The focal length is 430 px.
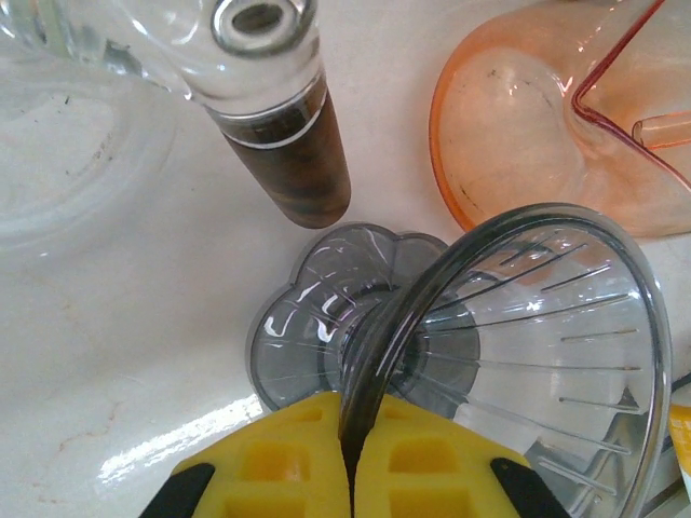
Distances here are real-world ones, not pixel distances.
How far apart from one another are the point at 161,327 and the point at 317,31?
0.392ft

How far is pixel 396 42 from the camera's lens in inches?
6.65

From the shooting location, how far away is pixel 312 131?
7.1cm

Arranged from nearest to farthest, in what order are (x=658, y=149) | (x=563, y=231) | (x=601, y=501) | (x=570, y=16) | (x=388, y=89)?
(x=563, y=231)
(x=601, y=501)
(x=388, y=89)
(x=570, y=16)
(x=658, y=149)

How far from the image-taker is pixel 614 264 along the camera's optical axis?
12.4cm

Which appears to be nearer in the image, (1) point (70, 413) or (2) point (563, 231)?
(2) point (563, 231)

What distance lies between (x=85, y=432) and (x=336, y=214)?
0.109 metres

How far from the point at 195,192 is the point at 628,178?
21.4cm

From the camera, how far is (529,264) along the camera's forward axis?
12.9cm

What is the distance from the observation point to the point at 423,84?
0.572 ft

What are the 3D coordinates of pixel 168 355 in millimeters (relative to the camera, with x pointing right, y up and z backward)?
(-61, -33, -145)

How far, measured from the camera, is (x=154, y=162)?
0.140 meters

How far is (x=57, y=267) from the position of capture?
13.2 cm

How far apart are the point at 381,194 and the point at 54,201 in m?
0.112

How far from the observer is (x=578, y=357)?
139 mm

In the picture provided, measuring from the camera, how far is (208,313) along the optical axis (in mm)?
149

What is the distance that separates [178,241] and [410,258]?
80 mm

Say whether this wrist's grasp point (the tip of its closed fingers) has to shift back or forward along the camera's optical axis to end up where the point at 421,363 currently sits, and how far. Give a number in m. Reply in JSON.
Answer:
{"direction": "forward", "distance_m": 0.049}

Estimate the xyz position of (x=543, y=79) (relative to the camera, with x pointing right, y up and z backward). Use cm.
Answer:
(9.2, 8.4, -19.6)

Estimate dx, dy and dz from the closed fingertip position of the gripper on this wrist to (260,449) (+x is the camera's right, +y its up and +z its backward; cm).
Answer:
(-1.6, 0.4, 2.4)

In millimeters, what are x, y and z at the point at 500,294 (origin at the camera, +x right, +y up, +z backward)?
(50, -12, -138)

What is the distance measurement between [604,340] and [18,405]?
0.185m

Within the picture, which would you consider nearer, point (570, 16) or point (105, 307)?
point (105, 307)

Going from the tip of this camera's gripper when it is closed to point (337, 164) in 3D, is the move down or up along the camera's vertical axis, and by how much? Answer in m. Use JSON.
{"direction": "up", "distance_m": 0.056}

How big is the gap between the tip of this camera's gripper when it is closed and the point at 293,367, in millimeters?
52

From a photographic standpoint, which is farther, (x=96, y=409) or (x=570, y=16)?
(x=570, y=16)

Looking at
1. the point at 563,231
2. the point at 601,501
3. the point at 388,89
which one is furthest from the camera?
the point at 388,89
